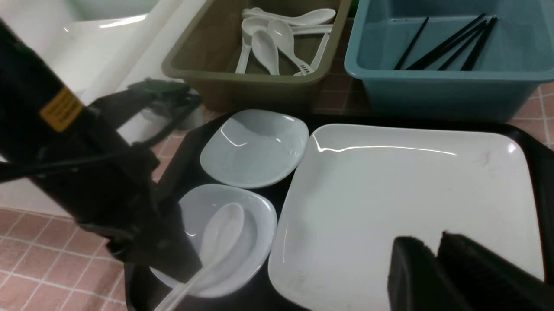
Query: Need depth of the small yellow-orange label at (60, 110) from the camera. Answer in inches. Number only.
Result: 9.3
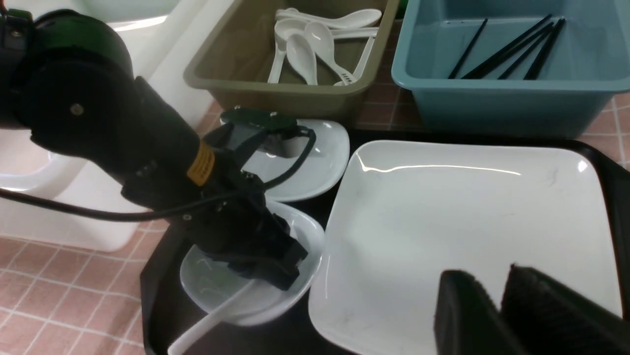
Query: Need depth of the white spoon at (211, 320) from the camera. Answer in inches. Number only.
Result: 15.2
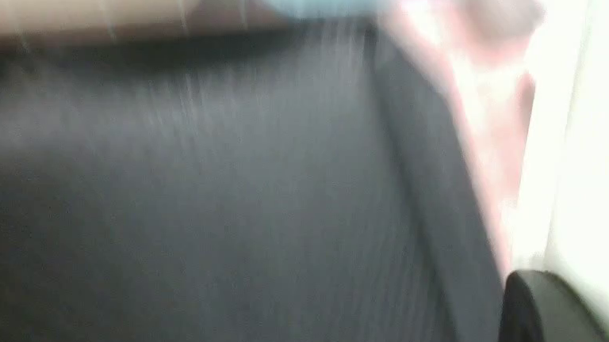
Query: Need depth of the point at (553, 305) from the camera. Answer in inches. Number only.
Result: 4.0
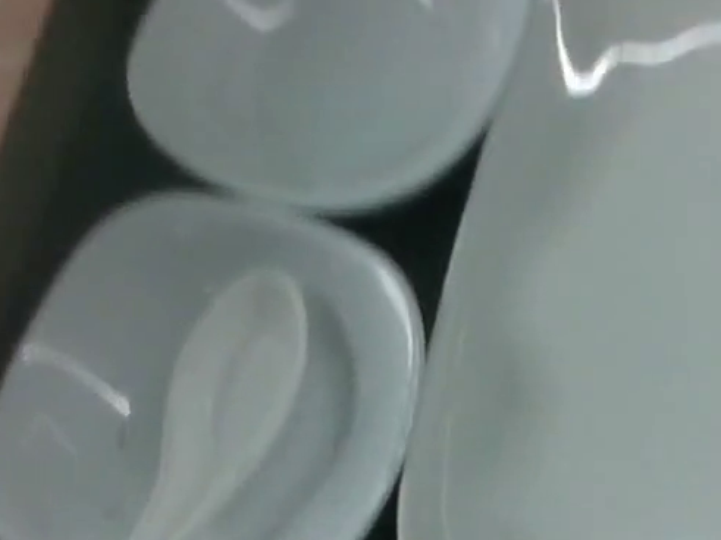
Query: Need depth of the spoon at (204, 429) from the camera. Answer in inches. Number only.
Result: 17.4
